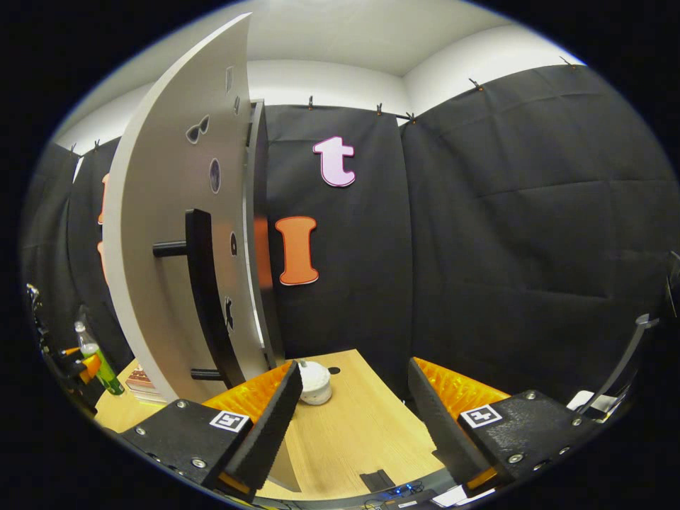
Does the gap between the lens and the spot at pixel <341, 116> exceed 0.5 m? Yes.
How far away does the spot at pixel <390, 238> sit from the point where this was shot? A rough figure will do. Reply in plain English. The spot at pixel <390, 238> is at a depth of 1.14 m.
Find the distance between the spot at pixel <519, 370> and the camera. A rough figure will do. Reply in plain English. The spot at pixel <519, 370> appears at a camera distance of 0.54 m.
what is distance of the spot at pixel <331, 261> to the camera
A rough figure will do. Reply in plain English. The camera sees the spot at pixel <331, 261> at a depth of 1.07 m.
